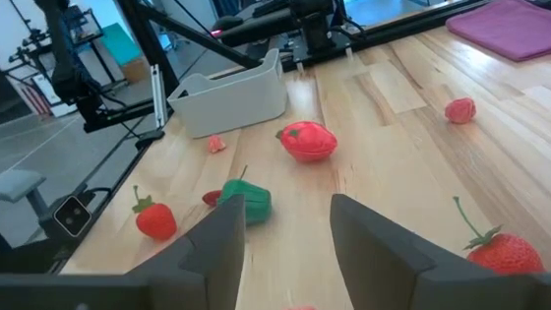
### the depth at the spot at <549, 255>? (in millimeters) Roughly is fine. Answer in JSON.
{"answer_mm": 222}

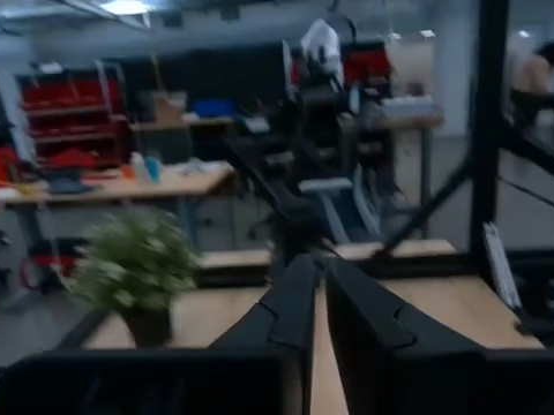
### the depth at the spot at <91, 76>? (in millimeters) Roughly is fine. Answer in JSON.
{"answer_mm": 4008}

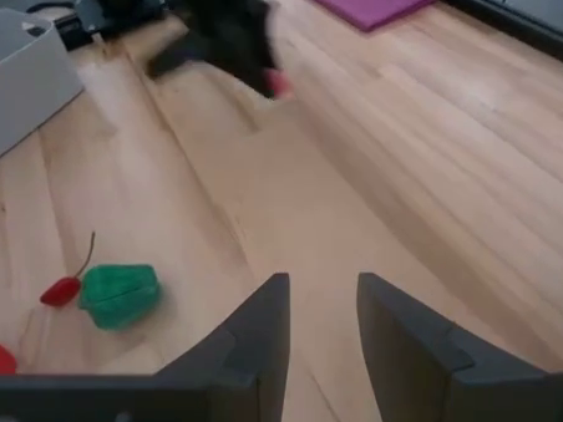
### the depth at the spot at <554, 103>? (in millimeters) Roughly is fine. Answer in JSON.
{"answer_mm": 380}

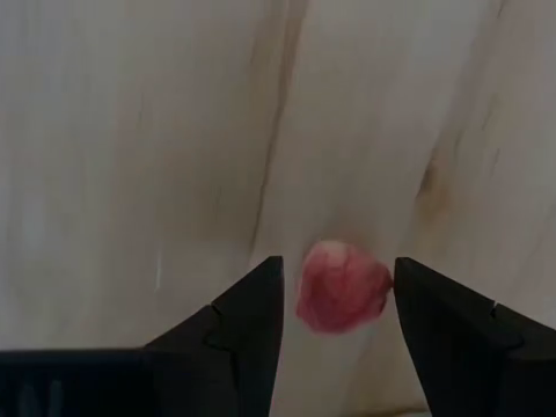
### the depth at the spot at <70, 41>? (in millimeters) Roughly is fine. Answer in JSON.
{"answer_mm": 98}

